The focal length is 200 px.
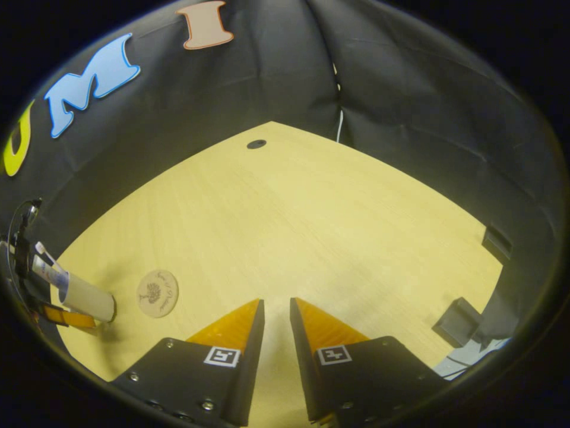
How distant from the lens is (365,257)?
0.24 m

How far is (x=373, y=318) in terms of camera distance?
0.593ft

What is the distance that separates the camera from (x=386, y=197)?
31.3 centimetres

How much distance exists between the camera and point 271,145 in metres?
0.51

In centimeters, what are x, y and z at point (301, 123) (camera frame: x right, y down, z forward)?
(6.7, -39.5, 68.3)

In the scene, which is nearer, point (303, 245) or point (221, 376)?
point (221, 376)

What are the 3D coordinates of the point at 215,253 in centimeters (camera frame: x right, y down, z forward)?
(-11.1, 7.0, 29.3)

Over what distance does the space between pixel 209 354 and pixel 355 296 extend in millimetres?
196

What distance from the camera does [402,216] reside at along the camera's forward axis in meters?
0.28

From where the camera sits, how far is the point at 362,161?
0.40 meters

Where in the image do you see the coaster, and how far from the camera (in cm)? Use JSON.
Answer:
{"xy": [158, 293], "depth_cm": 25.5}

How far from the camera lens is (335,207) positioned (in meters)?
0.32

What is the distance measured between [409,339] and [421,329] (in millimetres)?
21

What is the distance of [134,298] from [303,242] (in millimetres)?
339

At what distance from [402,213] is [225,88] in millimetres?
595

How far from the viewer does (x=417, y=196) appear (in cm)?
30.0

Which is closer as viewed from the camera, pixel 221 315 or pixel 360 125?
pixel 221 315

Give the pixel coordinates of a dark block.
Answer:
(459, 321)

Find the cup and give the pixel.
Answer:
(85,300)

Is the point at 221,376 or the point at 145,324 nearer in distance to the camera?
the point at 221,376
